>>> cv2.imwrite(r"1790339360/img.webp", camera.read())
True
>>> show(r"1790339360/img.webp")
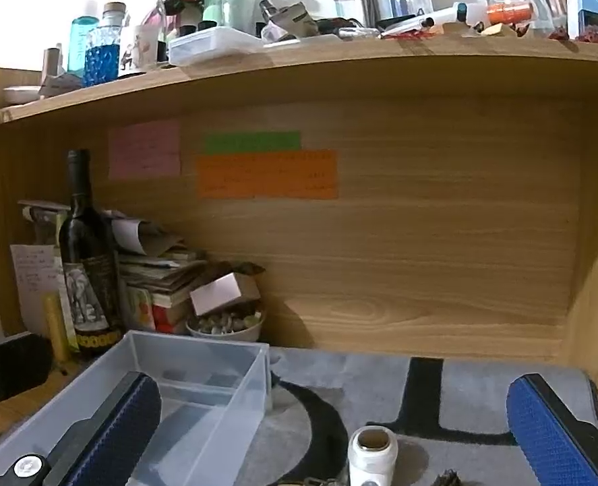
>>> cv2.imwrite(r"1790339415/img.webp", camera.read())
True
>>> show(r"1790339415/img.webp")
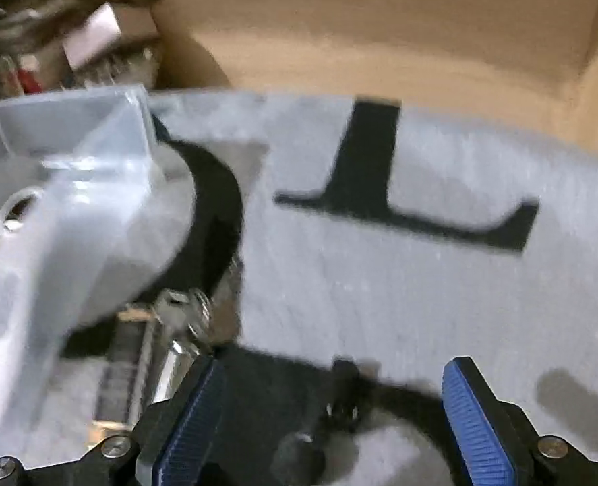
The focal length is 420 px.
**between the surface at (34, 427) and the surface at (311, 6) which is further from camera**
It's the surface at (311, 6).

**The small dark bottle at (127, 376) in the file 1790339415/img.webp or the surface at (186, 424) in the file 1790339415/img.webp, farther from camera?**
It's the small dark bottle at (127, 376) in the file 1790339415/img.webp.

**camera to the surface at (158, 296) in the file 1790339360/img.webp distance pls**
It's 532 mm away.

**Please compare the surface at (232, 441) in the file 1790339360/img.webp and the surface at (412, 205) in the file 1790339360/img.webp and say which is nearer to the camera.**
The closer one is the surface at (232, 441) in the file 1790339360/img.webp.

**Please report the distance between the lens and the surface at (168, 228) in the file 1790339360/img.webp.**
Looks like 635 mm.

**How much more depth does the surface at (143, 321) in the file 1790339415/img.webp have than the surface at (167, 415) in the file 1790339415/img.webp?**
Just about 116 mm.

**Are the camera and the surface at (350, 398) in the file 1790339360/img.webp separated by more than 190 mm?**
Yes.

